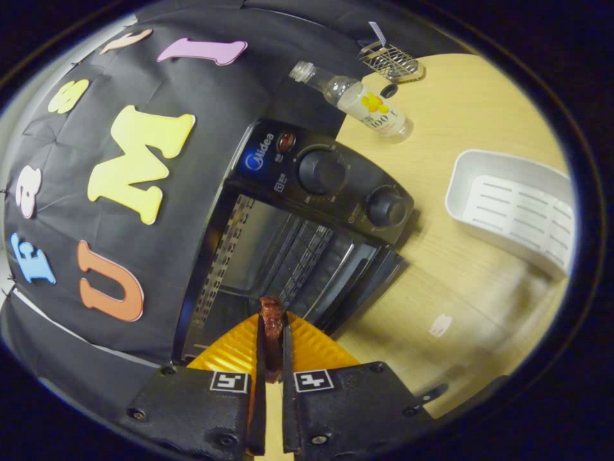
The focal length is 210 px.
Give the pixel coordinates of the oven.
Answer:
[299, 256]

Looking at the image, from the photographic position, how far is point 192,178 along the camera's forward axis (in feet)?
1.507

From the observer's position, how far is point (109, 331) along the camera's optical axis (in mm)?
450

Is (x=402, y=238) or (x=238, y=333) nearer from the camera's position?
(x=238, y=333)

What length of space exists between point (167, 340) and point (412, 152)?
98.1 cm

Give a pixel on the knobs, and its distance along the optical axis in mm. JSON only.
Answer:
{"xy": [322, 171], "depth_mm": 138}

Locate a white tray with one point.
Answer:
[517, 211]

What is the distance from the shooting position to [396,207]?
0.536ft

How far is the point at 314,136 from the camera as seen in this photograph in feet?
0.443

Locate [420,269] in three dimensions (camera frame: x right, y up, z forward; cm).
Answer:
(13.1, -4.7, 20.4)

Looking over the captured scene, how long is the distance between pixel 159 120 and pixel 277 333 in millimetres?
624

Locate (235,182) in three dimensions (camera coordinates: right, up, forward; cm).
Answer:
(-4.7, 3.7, 12.7)

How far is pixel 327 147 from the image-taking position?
141 mm

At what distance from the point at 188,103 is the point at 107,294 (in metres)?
0.780

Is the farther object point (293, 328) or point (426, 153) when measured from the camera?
point (426, 153)

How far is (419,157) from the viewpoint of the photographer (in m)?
0.240

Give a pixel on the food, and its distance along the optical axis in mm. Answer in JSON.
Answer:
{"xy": [271, 320], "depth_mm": 117}

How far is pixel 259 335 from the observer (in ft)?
0.337

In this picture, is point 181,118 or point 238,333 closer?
point 238,333

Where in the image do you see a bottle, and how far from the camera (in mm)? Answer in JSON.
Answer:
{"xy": [363, 105], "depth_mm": 226}

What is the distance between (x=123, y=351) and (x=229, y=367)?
3.501ft

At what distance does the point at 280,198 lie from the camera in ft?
0.468
